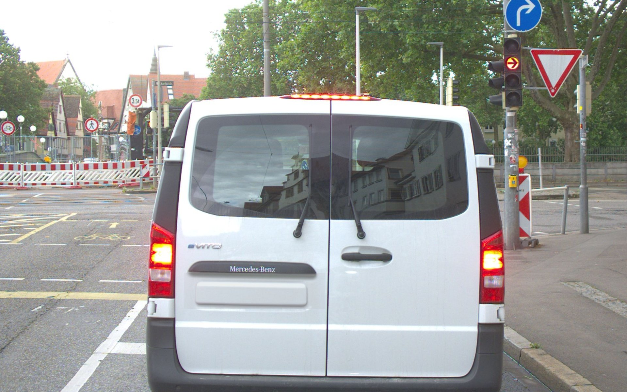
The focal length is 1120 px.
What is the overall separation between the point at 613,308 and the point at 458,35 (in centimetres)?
3252

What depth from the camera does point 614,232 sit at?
20.8 m

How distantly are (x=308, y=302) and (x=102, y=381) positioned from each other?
2911 mm

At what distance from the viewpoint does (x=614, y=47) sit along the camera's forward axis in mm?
47195

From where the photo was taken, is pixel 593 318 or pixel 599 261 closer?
pixel 593 318

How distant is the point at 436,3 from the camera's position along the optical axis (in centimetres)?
4204

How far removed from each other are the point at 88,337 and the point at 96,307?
1744 millimetres

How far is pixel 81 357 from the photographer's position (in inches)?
343

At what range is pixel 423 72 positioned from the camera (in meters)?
52.4

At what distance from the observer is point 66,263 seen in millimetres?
15408

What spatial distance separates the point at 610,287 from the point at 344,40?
3661 cm

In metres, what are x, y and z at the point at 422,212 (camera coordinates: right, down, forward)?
(0.54, 0.10, 5.47)

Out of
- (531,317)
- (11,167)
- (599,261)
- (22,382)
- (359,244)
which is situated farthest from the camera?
(11,167)

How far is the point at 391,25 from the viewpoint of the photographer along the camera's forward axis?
139ft

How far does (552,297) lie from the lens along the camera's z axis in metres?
12.0

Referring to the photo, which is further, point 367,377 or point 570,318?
point 570,318

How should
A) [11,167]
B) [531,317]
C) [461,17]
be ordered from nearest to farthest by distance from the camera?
[531,317]
[461,17]
[11,167]

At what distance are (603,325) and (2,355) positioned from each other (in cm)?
524

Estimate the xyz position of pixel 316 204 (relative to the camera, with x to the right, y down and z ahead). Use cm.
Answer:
(2, 6, 541)

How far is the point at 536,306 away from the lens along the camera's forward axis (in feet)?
36.6

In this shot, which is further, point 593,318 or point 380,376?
point 593,318

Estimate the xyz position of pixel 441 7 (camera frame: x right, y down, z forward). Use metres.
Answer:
(4.85, -6.87, 41.89)

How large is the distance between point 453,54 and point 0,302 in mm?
40255
